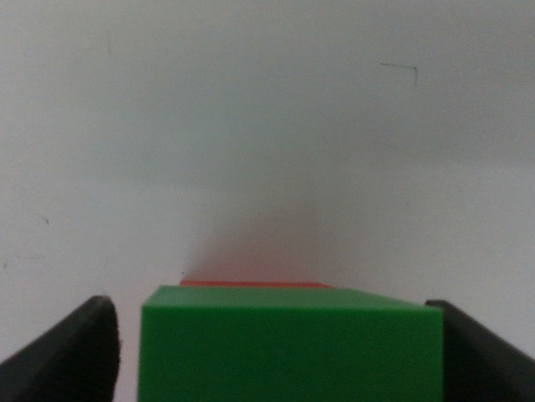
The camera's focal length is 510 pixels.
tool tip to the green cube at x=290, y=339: 3cm
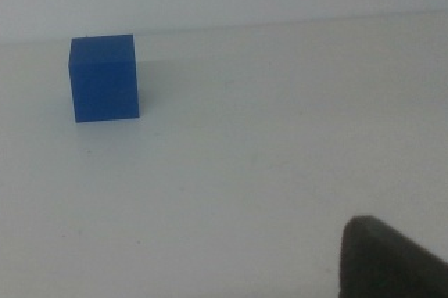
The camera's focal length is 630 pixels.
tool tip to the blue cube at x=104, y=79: 36cm
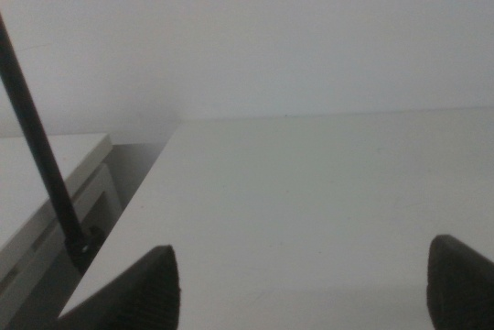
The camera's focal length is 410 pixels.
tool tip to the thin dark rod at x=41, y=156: 41cm
